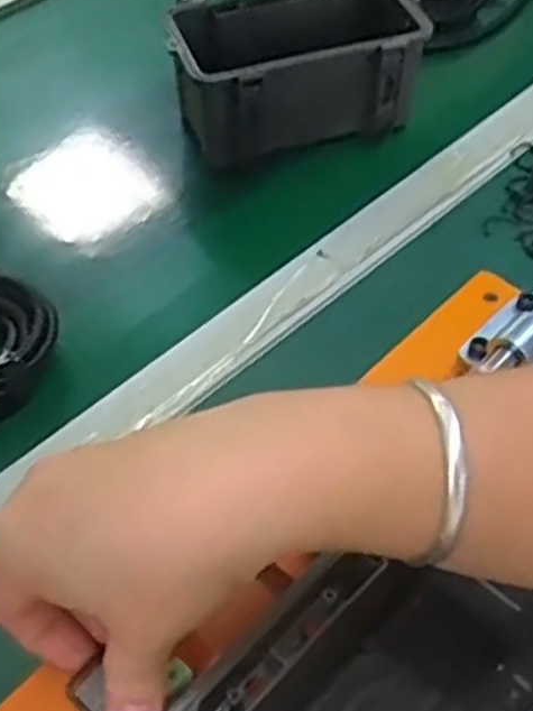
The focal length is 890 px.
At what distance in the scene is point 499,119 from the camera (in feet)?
2.168

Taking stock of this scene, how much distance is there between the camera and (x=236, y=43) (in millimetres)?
645

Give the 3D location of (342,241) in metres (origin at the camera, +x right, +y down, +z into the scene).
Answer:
(0.050, -0.074, 0.599)

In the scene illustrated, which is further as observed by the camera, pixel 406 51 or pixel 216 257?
pixel 216 257

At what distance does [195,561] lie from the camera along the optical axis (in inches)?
9.72

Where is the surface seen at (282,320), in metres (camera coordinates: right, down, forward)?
(0.009, -0.021, 0.555)

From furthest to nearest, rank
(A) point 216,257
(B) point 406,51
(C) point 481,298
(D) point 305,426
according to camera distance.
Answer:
(A) point 216,257 > (B) point 406,51 > (C) point 481,298 > (D) point 305,426

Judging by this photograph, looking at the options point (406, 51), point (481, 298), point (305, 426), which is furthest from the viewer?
point (406, 51)

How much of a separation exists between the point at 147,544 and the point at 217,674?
99mm

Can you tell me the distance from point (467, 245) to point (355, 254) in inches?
3.05

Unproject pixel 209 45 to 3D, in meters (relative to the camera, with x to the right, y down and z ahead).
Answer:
(-0.041, -0.217, 0.643)

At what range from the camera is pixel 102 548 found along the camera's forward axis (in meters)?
0.247

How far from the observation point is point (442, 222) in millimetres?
619

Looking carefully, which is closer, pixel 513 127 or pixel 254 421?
pixel 254 421

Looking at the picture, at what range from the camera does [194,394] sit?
51.8cm

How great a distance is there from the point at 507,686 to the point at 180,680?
151mm

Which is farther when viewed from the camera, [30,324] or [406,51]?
[406,51]

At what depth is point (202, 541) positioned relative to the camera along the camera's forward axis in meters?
0.247

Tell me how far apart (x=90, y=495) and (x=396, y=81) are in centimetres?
46.0

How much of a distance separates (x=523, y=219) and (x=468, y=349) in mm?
225

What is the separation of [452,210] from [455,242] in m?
0.028

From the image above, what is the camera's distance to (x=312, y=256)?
59.1 cm

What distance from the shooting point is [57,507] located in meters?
0.258
